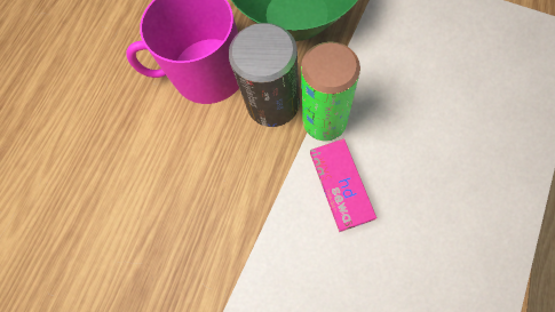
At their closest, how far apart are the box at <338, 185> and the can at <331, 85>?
Approx. 0.6 cm

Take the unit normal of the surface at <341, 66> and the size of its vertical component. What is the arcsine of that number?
Approx. 90 deg

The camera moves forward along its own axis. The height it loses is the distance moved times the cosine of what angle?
Approx. 18 deg

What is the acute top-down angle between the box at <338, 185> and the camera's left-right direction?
Approx. 72 deg

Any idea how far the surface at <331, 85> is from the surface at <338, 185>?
Approx. 13.5 cm

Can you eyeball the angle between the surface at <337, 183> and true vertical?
Approx. 90 deg

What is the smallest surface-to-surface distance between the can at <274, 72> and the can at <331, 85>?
Approx. 0.9 cm

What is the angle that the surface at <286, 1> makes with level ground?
Approx. 0 deg

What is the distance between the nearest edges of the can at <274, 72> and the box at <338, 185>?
Approx. 4.7 cm

